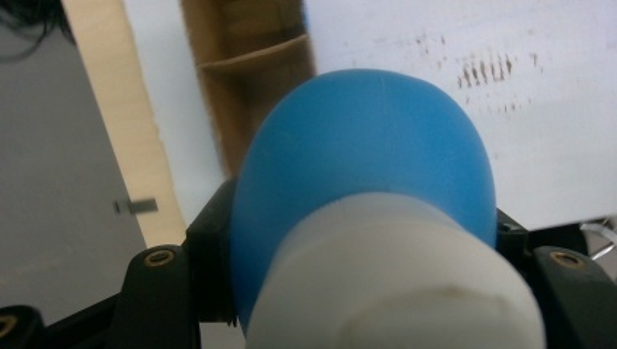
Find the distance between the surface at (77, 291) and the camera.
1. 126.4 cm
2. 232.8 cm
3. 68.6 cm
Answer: 1.
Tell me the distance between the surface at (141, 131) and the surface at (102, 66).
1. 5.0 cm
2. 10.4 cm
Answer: 2.
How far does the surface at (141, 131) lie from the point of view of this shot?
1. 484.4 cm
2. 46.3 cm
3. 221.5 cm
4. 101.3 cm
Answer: 2.
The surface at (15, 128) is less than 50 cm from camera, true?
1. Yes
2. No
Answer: 2.
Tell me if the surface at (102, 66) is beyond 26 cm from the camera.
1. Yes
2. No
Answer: 1.
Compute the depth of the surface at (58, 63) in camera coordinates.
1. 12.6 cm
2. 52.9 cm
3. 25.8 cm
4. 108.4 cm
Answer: 4.
